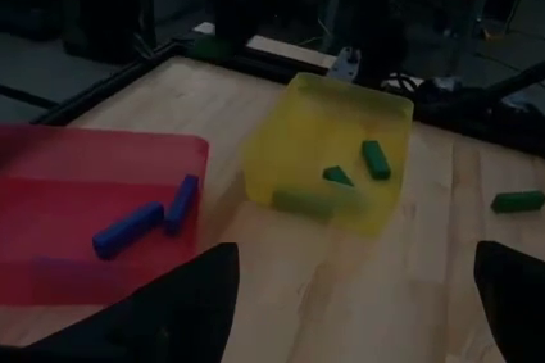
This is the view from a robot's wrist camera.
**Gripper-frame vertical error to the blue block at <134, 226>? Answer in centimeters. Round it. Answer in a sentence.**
Move the gripper 12 cm down.

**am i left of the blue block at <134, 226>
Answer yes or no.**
No

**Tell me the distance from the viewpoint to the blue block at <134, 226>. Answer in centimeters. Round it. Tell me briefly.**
Around 41 cm.

